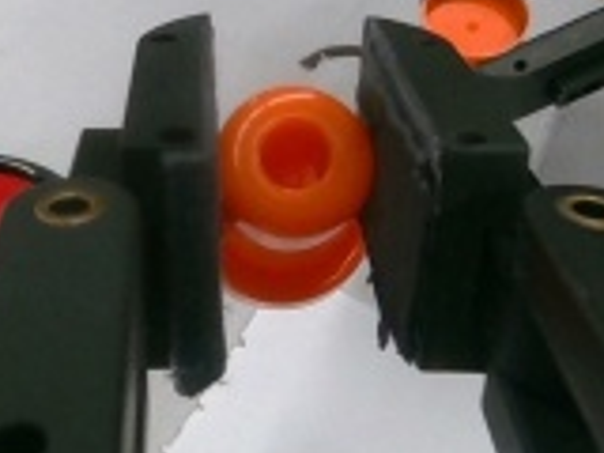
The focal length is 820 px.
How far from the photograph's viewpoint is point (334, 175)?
0.101 meters

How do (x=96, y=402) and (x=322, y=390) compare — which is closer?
(x=96, y=402)

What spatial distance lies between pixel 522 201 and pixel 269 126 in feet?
0.112

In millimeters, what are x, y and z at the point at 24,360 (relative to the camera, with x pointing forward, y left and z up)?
(58, 20, -10)

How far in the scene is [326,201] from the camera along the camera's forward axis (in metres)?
0.101

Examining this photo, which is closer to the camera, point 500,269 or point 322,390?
point 500,269

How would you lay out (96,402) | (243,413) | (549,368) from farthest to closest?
(243,413)
(549,368)
(96,402)

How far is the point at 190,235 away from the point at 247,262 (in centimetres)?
2.4

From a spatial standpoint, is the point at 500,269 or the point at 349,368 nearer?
the point at 500,269

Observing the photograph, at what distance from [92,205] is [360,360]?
0.168 m

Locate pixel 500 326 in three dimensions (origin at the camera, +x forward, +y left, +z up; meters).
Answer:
(0.086, -0.020, -0.010)

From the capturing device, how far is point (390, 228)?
0.318 ft

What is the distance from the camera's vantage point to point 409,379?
9.31 inches

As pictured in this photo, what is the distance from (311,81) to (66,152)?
97mm

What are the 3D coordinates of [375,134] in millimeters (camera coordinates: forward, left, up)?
(102, -9, 12)

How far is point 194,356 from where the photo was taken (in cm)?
8.7

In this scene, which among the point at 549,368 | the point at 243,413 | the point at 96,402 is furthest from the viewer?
the point at 243,413

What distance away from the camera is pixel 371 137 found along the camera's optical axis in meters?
0.103

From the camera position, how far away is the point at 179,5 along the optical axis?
0.306m

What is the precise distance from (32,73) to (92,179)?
0.203 metres

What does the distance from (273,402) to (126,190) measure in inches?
5.92

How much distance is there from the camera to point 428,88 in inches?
3.68

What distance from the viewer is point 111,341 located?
0.060 m
